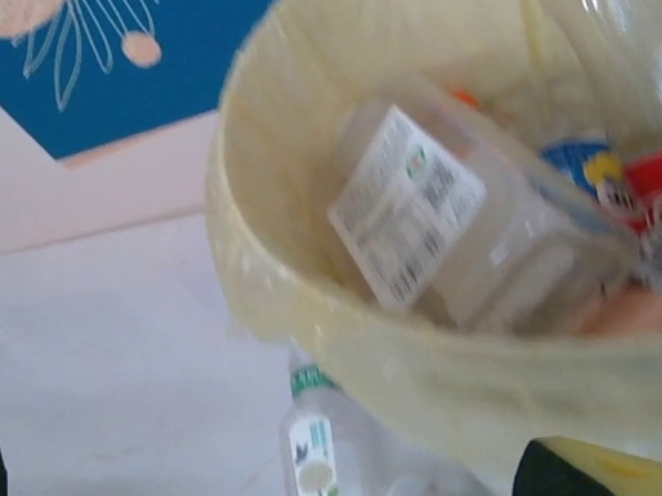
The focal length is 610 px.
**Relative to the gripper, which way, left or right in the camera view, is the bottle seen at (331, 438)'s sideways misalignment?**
Right.

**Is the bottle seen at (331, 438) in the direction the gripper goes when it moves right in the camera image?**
Yes.

